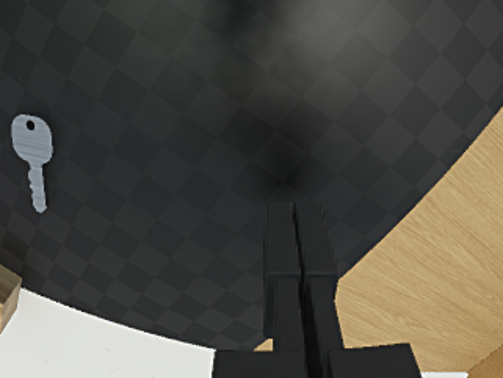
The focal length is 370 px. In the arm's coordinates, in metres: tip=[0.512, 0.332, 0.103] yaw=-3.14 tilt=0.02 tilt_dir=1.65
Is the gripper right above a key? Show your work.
Key: pixel (35, 151)
Going straight down, the gripper lands at: (287, 201)
Error right in the image ≈ -0.093 m
Error up in the image ≈ 0.019 m
Image right, in the arm's axes = (cos(yaw), sin(yaw)) = (cos(-3.14), sin(-3.14)) = (-1.000, -0.002)
Image up, in the arm's axes = (-sin(yaw), cos(yaw)) = (0.002, -1.000)
Move = error right × image right + error up × image up = -0.093 × (-1.000, -0.002) + 0.019 × (0.002, -1.000) = (0.093, -0.019) m
Goal = tip + move = (0.512, 0.332) + (0.093, -0.019) = (0.605, 0.313) m
Distance to move = √(0.093² + (-0.019)²) = 0.095 m
Lined up (within 0.02 m)? 0.095 ≥ 0.02, so no
